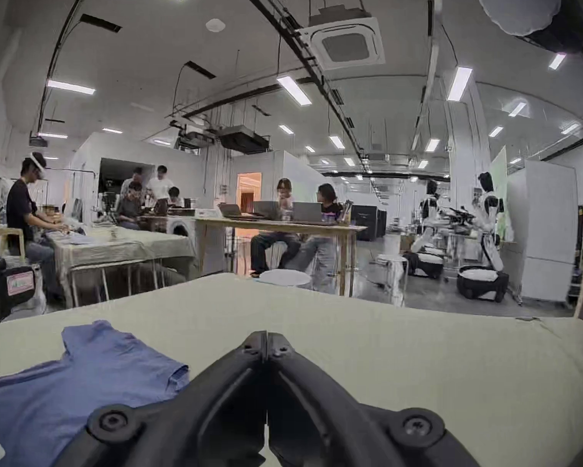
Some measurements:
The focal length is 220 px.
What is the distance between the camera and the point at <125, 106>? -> ~18.7 ft
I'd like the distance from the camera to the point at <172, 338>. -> ~1.5 ft
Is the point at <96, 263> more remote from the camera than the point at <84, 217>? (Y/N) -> N
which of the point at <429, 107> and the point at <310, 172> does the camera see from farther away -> the point at <310, 172>
